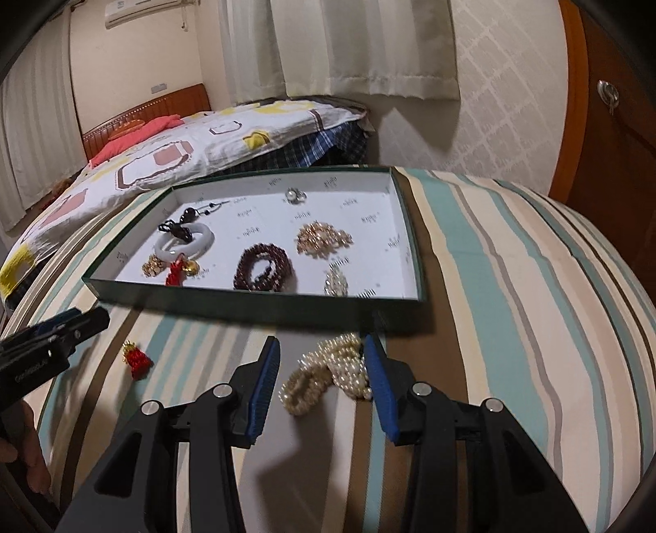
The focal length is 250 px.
From this vantage point, how far off is the green tray located at (x=263, y=301)?
15.0 cm
From this vantage point, how far off is the gold brooch located at (x=324, y=240)?
22.0 cm
From this vantage point, how far off is the point at (x=346, y=354)?
13.3 cm
From this vantage point, how far off is the patterned quilt located at (x=185, y=156)?
61.0 cm
From this vantage point, how far off is the point at (x=325, y=267)?
20.8 cm
